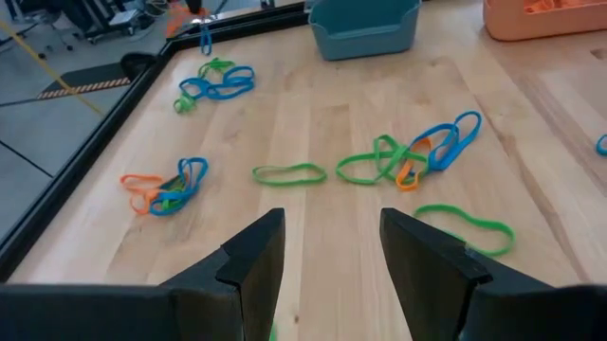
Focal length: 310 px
Which is at a greater distance from the camera, the point at (403, 67) or the point at (208, 191)?
Answer:
The point at (403, 67)
how far between the point at (526, 98) and the point at (208, 191)
Answer:
353 mm
Relative to the point at (452, 103), how far back does the point at (45, 138) sit?
Answer:
2054 mm
Estimate depth: the point at (397, 132).
Answer:
329 mm
What's the distance to the point at (526, 98) from the camera position?
Answer:
323 mm
In this image, is the point at (517, 41) over 910 mm away from the camera? Write 1 for yes and 0 for no.
Answer:
0
